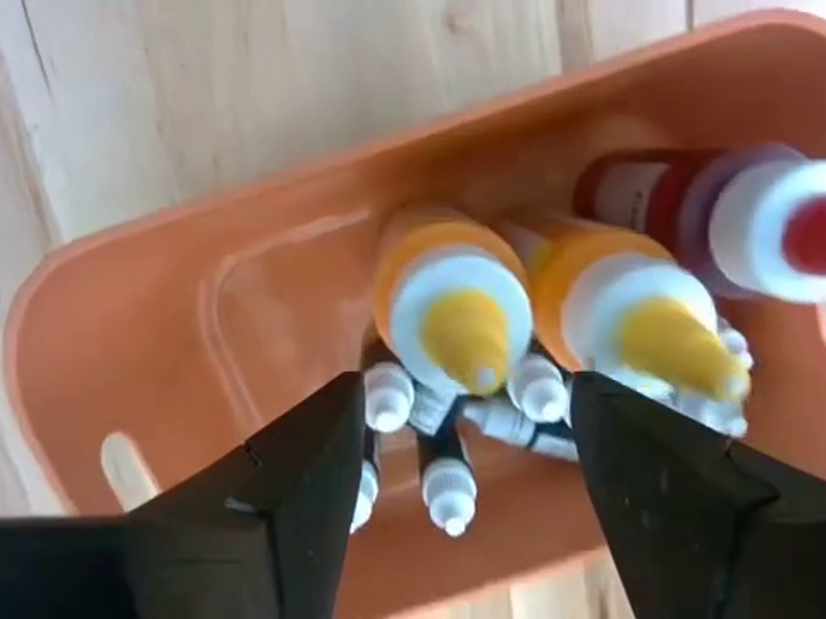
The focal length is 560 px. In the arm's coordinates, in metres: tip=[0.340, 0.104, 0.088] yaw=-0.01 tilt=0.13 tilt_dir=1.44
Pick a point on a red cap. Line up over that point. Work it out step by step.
Red cap: pixel (816, 224)
Spot straight below the gripper: (453, 298)
Gap right in the picture ~ 0.060 m
Gap up in the picture ~ 0.035 m
Picture right, in the arm's axes = (cos(yaw), sin(yaw)) = (cos(-0.01), sin(-0.01)) = (1.000, -0.010)
Picture up, in the arm's axes = (-sin(yaw), cos(yaw)) = (0.010, 1.000)
Move = gap right * picture right + gap up * picture up = 0.060 * (1.000, -0.010) + 0.035 * (0.010, 1.000) = (0.060, 0.034) m
Goal = tip + move = (0.340, 0.104) + (0.060, 0.034) = (0.400, 0.138) m
Length of the move = sqrt(0.060**2 + 0.034**2) = 0.069 m
Lined up before the move (within 0.02 m)? 0.069 >= 0.02, so no
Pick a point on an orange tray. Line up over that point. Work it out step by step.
Orange tray: pixel (190, 327)
Spot straight below the gripper: (453, 298)
Gap right in the picture ~ -0.093 m
Gap up in the picture ~ -0.009 m
Picture right, in the arm's axes = (cos(yaw), sin(yaw)) = (cos(-0.01), sin(-0.01)) = (1.000, -0.010)
Picture up, in the arm's axes = (-sin(yaw), cos(yaw)) = (0.010, 1.000)
Move = gap right * picture right + gap up * picture up = -0.093 * (1.000, -0.010) + (-0.009) * (0.010, 1.000) = (-0.093, -0.008) m
Goal = tip + move = (0.340, 0.104) + (-0.093, -0.008) = (0.247, 0.096) m
Length of the move = sqrt((-0.093)**2 + (-0.008)**2) = 0.093 m
Lined up before the move (within 0.02 m)? 0.093 >= 0.02, so no
